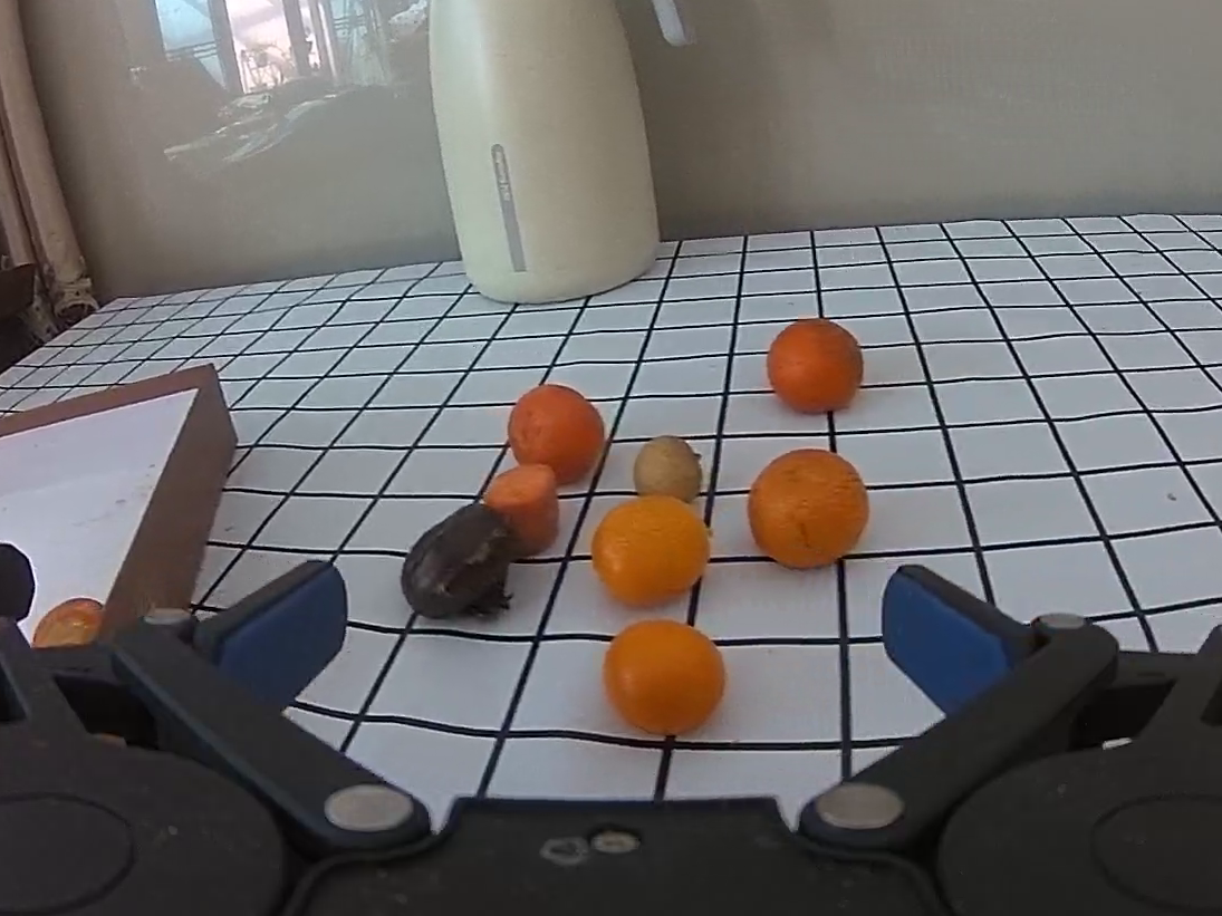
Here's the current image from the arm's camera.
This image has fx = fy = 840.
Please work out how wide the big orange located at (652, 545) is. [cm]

3.6 centimeters.

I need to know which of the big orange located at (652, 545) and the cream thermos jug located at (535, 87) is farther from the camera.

The cream thermos jug.

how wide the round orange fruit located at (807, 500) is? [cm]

3.8 centimeters.

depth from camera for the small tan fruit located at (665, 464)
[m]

0.293 meters.

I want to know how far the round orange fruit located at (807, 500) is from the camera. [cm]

24.8 centimeters.

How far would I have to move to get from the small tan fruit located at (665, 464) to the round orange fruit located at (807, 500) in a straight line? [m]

0.061 meters.

